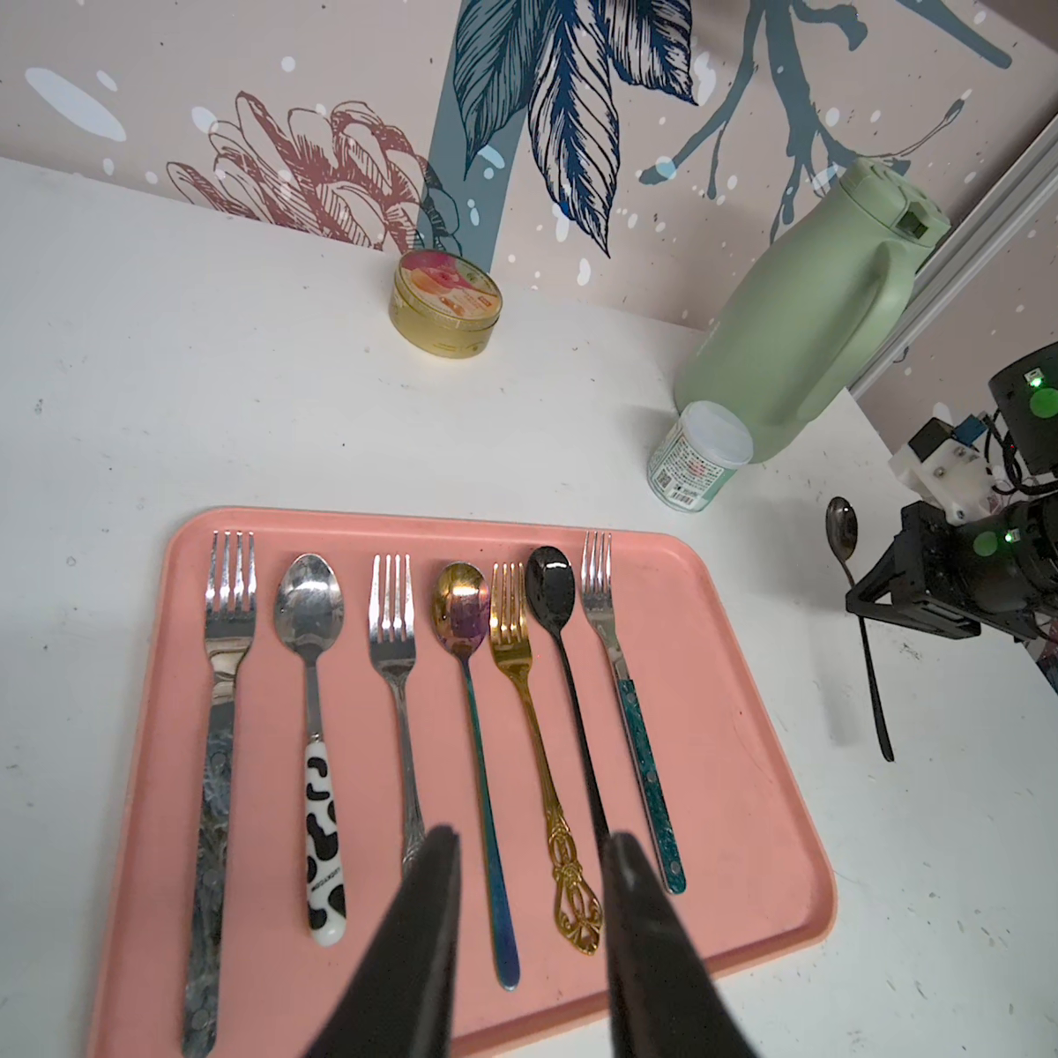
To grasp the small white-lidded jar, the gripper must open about 6.0cm.
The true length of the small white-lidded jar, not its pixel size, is 9.4cm.
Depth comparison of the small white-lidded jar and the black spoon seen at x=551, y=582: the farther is the small white-lidded jar.
